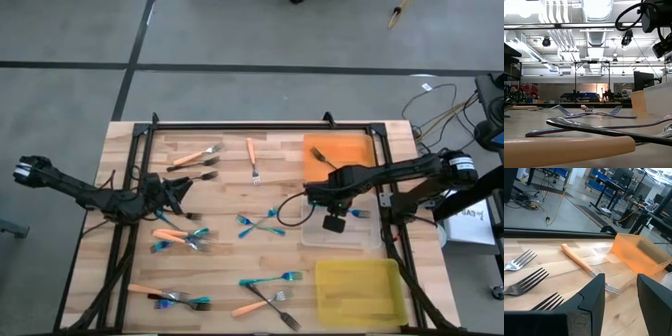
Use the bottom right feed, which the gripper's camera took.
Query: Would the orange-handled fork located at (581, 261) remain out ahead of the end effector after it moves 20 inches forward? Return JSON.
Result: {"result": false}
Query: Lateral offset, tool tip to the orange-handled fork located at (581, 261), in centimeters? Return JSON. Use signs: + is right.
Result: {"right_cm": -7.9}
